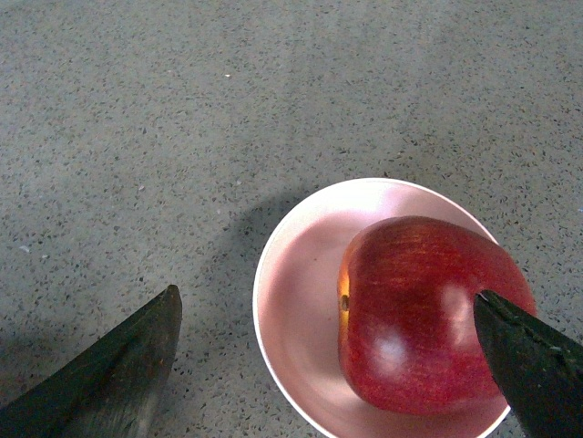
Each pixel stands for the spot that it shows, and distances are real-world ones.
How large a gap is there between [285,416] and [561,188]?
8.74 inches

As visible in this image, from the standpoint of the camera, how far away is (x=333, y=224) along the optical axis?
0.196 meters

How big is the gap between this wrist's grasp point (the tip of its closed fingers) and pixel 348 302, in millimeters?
42

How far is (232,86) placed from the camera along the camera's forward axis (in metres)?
0.262

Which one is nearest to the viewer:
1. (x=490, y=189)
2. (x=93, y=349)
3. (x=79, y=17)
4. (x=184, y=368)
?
(x=93, y=349)

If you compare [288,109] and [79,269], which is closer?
[79,269]

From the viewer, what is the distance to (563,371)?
0.072m

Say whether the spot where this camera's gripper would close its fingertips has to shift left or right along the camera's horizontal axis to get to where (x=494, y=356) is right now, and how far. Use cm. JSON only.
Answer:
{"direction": "right", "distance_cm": 4.3}

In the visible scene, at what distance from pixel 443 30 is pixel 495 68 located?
0.177 feet

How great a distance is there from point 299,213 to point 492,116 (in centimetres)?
17.7

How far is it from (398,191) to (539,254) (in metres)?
0.106

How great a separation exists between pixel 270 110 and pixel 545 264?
0.649ft

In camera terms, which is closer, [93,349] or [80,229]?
[93,349]

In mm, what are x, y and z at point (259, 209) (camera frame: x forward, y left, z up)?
(220, 19, 9)

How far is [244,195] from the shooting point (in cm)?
22.4

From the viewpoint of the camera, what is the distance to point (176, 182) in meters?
0.226

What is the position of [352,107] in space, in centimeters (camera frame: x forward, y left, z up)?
(25.8, -4.3, 8.3)

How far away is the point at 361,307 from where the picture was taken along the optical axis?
13.3 cm

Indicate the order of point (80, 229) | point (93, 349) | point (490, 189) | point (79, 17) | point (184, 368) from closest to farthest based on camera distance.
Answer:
point (93, 349) → point (184, 368) → point (80, 229) → point (490, 189) → point (79, 17)

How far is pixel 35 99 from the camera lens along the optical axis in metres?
0.252

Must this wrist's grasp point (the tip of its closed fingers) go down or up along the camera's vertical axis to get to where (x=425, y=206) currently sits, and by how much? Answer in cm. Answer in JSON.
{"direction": "up", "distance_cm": 3.0}

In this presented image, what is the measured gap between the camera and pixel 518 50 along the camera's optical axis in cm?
29.1

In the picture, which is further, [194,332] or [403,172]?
[403,172]

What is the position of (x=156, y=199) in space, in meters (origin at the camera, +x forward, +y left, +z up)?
(0.220, 0.082, 0.015)

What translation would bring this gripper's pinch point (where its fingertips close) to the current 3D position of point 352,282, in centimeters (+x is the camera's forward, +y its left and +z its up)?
(4.0, -1.5, -0.1)

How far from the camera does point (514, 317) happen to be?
0.086 meters

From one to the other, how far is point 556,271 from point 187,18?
0.319 metres
